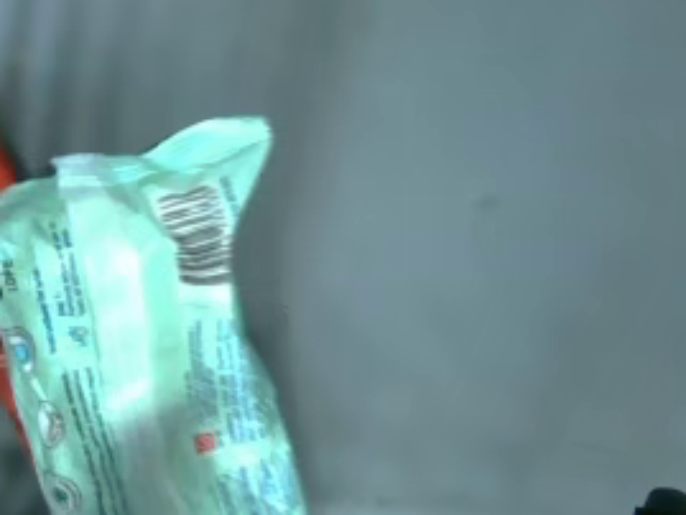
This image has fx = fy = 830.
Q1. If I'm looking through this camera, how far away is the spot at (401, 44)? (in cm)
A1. The spot at (401, 44) sits about 21.6 cm away.

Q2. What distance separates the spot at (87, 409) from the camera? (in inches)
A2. It's 7.3 in away.

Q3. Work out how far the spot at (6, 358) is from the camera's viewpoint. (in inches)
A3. The depth is 7.5 in.

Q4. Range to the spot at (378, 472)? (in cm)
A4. The camera is 25.3 cm from the spot at (378, 472).

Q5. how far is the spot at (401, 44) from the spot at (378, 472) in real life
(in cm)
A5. Close to 12.5 cm.

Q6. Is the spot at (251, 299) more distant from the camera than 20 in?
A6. no

